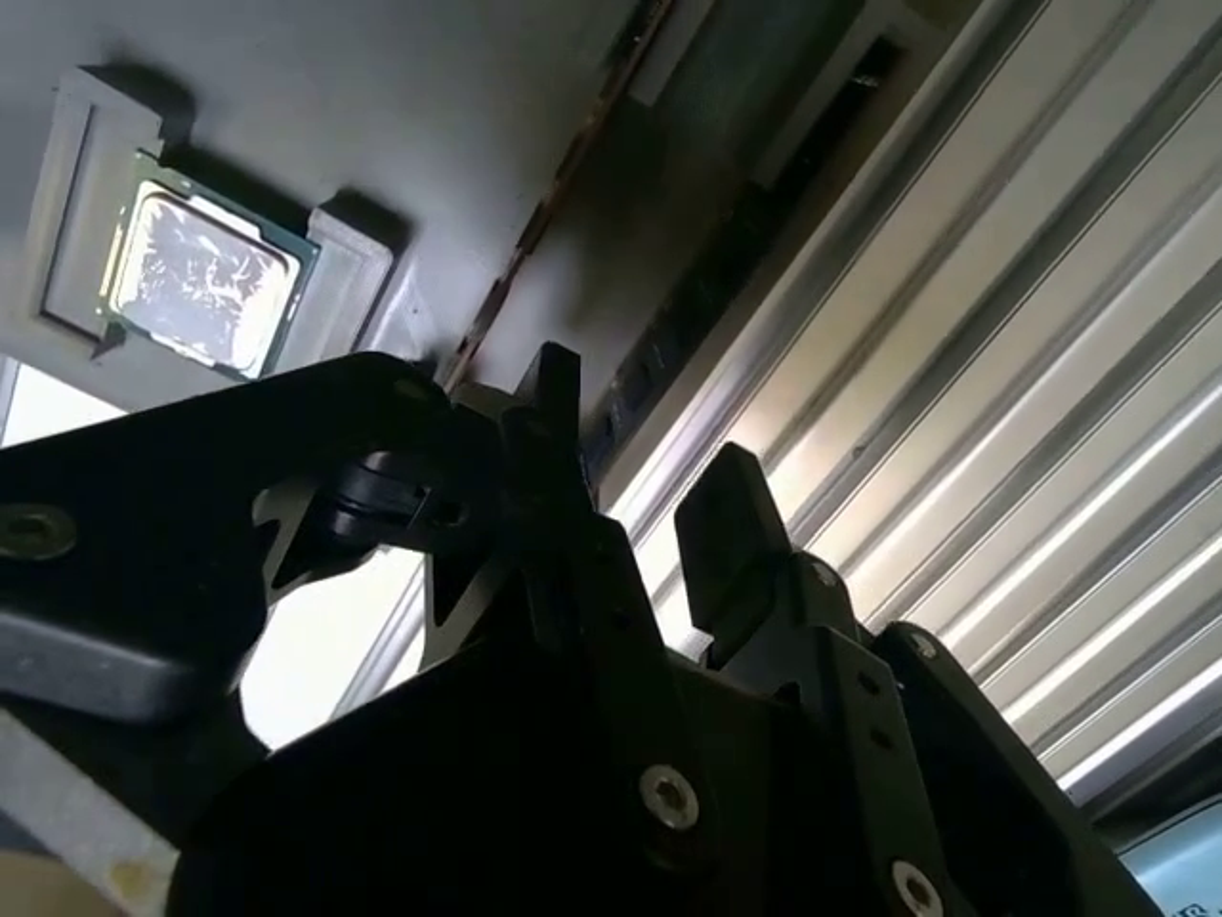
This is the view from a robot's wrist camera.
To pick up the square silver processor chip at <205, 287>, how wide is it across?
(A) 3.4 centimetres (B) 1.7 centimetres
A
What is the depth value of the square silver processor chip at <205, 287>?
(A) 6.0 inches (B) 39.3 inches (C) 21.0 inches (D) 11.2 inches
A
